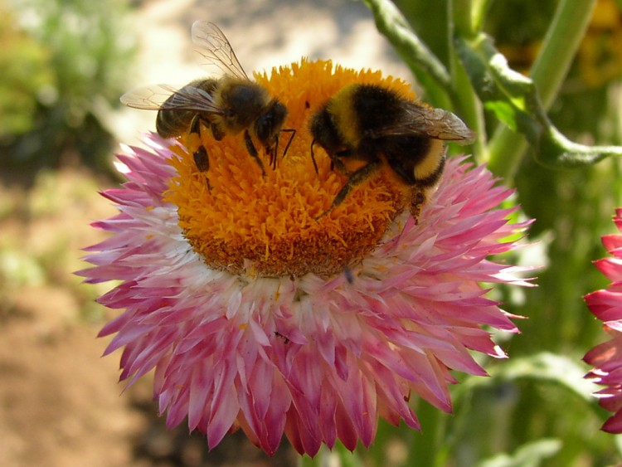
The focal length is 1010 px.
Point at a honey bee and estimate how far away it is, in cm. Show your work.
Position in the image: (216, 102)
Edge pixels: (124, 94), (293, 130)
Size in pixels = √((293 - 124)² + (130 - 94)²) = 173 px
Physical size ≈ 1.8 cm
Distance = focal length × physical size / size in pixels = 1010 × 1.8 / 173 = 10.5 cm
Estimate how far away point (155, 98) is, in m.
0.106
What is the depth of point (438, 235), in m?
0.097
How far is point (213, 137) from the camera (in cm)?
10.2
